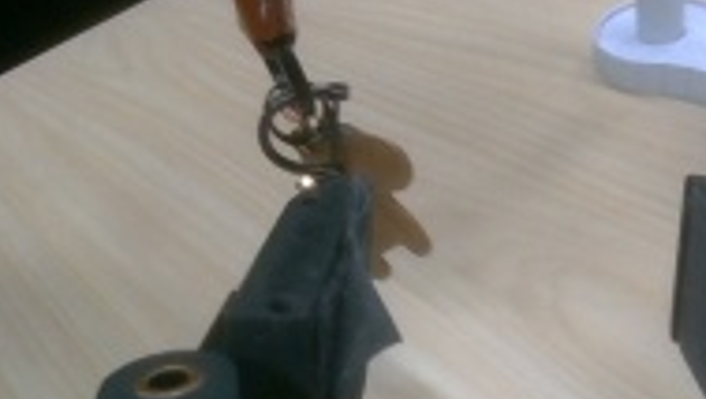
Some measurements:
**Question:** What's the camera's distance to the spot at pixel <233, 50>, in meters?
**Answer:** 0.450 meters

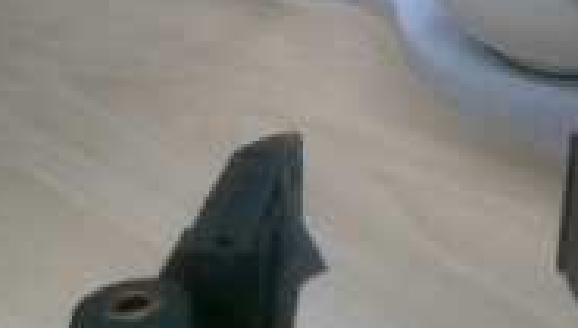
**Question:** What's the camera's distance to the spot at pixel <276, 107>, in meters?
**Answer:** 0.294 meters

